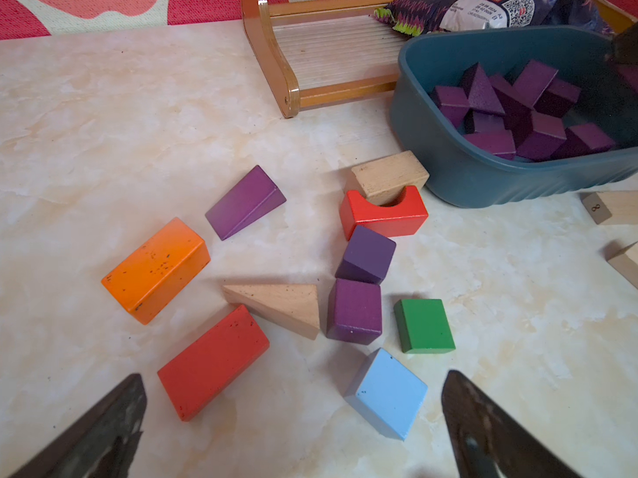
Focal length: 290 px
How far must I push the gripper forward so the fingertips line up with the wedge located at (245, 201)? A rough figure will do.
The wedge located at (245, 201) lies ahead of the gripper tips, along the gripper axis, by 15 centimetres.
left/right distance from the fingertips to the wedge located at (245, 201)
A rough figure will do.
Seen from the wrist camera, the wedge located at (245, 201) is offset from the fingertips by 4 centimetres to the left.
